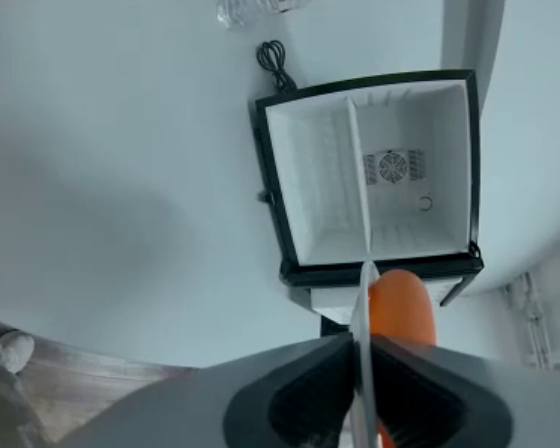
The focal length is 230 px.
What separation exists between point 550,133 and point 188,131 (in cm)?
137.9

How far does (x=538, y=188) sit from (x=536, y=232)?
74.2cm

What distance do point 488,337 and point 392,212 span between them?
3.434 m

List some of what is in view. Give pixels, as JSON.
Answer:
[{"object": "plate", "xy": [361, 299]}]

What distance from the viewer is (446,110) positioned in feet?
1.270

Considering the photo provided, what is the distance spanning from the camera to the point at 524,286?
6.027 ft

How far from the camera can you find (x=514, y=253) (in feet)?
4.778

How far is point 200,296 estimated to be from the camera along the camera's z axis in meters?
0.348

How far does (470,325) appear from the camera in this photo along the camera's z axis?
2.337 meters

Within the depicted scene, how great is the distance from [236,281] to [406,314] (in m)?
0.351

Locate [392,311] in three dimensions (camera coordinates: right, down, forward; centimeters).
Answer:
(6.6, 5.5, 12.1)

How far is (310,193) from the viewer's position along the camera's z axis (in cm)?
65.6

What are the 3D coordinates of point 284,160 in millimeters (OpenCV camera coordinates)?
(6, -146, 520)

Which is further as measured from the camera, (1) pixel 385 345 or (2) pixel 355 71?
(2) pixel 355 71

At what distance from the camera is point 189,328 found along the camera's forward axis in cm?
31.9

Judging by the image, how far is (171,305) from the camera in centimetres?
30.0

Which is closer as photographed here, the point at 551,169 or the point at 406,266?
the point at 406,266

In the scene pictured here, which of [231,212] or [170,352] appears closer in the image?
[170,352]
